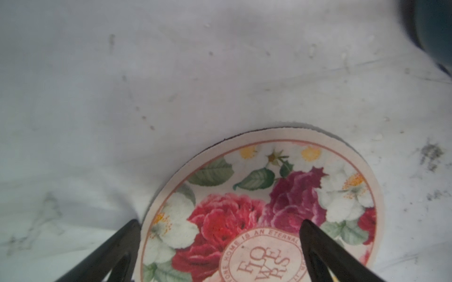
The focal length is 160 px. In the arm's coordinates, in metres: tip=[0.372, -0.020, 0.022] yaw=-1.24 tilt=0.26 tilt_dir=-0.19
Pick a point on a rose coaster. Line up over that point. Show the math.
Rose coaster: at (228, 212)
Where the gripper would land: (222, 223)
Gap right in the image ≈ 0.004 m
Gap up in the image ≈ 0.007 m
Image right, in the arm's axes = (cos(yaw), sin(yaw)) = (cos(-1.24), sin(-1.24)) = (0.325, -0.946)
Image up, in the arm's axes = (-sin(yaw), cos(yaw)) = (0.946, 0.325)
Move = gap right × image right + gap up × image up = 0.004 × (0.325, -0.946) + 0.007 × (0.946, 0.325) = (0.008, -0.002) m
New position = tip + move = (0.372, -0.020) + (0.008, -0.002) = (0.380, -0.022) m
Distance to move = √(0.008² + (-0.002)²) = 0.008 m
Lined up already (within 0.02 m)? 0.008 < 0.02, so yes
